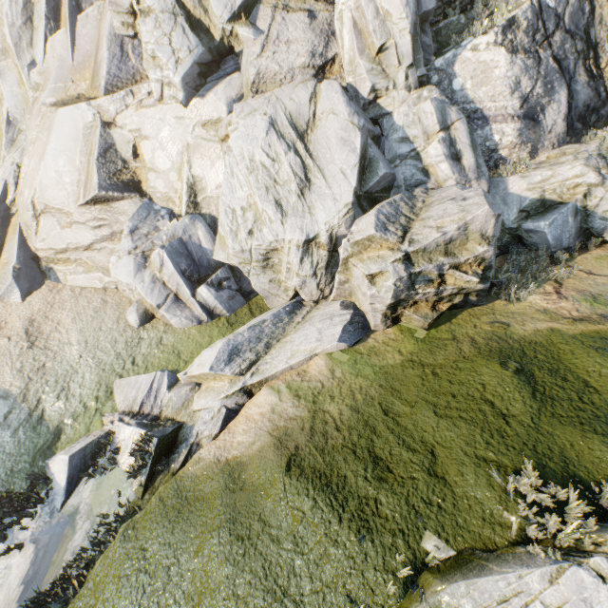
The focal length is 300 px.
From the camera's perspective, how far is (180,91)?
419 inches

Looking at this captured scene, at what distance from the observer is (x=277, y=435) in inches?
245

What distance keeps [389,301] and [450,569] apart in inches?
178

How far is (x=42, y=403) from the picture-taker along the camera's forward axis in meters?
9.09

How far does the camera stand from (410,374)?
6.28 metres

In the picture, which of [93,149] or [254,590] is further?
[93,149]

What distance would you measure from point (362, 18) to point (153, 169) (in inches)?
327

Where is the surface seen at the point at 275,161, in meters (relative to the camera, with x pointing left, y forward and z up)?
(0.83, 8.73, 4.10)

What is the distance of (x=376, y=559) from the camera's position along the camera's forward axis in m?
3.97

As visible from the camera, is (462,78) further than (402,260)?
Yes

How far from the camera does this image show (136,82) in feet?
38.7

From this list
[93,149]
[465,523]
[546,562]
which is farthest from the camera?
[93,149]

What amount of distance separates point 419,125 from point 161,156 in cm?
895

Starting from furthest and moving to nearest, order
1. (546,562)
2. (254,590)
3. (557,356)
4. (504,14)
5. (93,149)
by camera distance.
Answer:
(93,149)
(504,14)
(557,356)
(254,590)
(546,562)

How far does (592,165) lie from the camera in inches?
285

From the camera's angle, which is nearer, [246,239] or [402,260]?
[402,260]

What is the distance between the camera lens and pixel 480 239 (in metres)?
6.43

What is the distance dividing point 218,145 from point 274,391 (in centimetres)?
878

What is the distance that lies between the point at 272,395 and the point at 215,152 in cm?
870

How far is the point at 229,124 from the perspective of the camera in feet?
34.4

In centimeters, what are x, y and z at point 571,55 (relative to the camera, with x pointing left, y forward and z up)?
(-753, 855, 699)

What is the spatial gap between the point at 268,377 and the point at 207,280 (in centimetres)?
421

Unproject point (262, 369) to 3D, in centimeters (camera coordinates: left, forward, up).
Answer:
(105, 769, -165)
